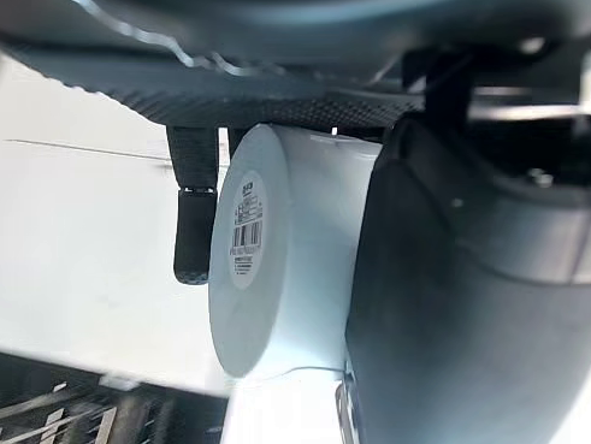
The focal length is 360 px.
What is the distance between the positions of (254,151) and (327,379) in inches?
2.22

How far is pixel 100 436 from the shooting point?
0.622 meters

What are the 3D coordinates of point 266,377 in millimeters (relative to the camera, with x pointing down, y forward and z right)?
(33, 76, -6)

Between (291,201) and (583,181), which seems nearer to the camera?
(583,181)

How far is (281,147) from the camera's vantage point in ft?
0.260

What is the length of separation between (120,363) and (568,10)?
29.73 inches

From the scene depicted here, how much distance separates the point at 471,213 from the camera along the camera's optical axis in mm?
44

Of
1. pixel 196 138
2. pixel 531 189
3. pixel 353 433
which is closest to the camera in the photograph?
pixel 531 189

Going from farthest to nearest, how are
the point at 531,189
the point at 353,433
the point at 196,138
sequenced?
the point at 196,138 > the point at 353,433 > the point at 531,189

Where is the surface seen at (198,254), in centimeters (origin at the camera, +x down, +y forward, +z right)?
(1.3, 13.9, -3.8)

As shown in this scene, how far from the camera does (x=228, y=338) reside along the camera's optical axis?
0.303ft

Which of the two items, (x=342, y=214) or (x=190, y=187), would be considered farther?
(x=190, y=187)

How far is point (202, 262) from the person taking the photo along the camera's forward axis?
139 mm

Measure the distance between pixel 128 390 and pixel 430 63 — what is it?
0.741 meters

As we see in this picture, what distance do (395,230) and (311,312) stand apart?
0.96 inches

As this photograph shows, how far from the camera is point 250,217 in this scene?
87 mm

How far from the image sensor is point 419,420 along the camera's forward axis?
0.183ft

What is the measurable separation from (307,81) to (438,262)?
3.6 centimetres

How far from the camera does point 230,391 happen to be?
24.31 inches

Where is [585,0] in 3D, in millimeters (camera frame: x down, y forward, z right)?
(-25, 41, 33)

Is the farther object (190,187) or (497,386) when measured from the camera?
(190,187)

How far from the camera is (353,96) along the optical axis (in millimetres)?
72

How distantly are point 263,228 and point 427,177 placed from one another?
0.040 meters
